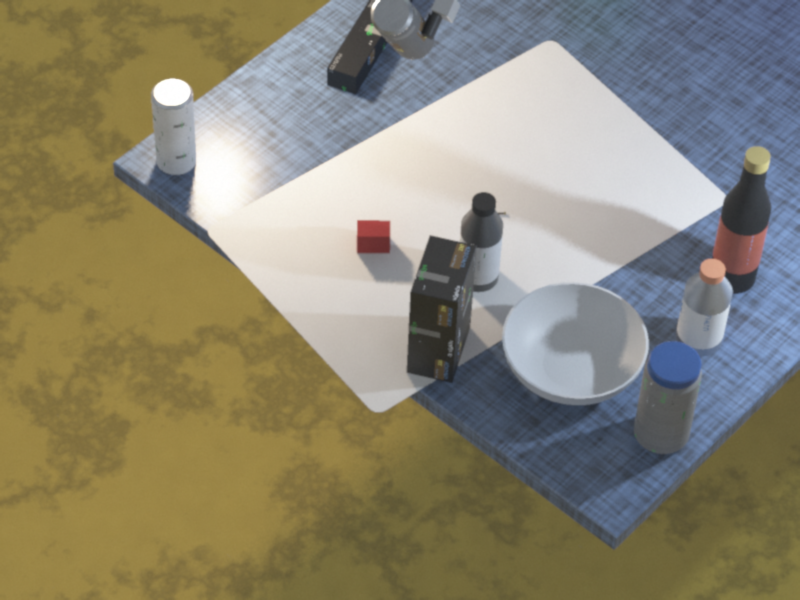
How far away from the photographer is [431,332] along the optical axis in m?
2.930

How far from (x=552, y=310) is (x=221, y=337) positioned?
1216 millimetres

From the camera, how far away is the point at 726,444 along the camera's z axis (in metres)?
4.042

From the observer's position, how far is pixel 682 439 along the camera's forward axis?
2.923 metres

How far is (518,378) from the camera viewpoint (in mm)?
2958

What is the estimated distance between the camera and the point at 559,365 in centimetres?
301.5

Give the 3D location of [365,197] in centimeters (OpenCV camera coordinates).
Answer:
(-4.5, -13.4, 318.3)

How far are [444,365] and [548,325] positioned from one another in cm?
15.7

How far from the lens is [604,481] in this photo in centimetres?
291.4

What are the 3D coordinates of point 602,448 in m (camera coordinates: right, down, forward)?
(0.245, 0.180, 2.944)

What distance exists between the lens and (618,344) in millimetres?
3025

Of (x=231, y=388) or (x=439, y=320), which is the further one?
(x=231, y=388)

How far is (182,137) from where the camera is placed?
3141 millimetres

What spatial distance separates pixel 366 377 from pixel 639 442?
1.133 feet

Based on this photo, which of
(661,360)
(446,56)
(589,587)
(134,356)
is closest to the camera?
(661,360)

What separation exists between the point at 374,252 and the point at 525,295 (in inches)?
8.00

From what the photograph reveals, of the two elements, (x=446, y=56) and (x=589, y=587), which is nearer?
(x=446, y=56)

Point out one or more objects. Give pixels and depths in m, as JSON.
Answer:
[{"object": "bottle", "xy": [744, 222], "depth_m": 2.990}, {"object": "bowl", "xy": [575, 343], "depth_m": 3.037}]
